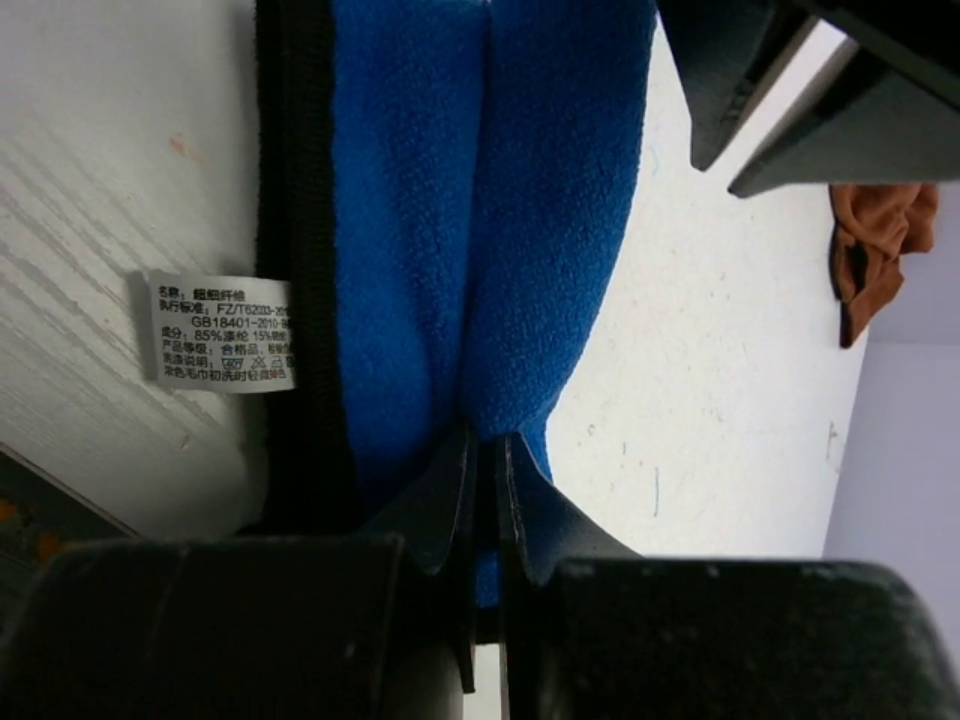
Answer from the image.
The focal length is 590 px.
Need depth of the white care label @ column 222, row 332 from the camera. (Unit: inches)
Its depth is about 4.3 in.
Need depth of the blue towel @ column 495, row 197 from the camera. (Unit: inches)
Its depth is about 5.3 in.
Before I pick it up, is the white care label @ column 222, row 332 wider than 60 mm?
no
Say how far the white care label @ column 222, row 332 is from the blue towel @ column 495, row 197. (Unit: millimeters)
That's roughly 65 mm.
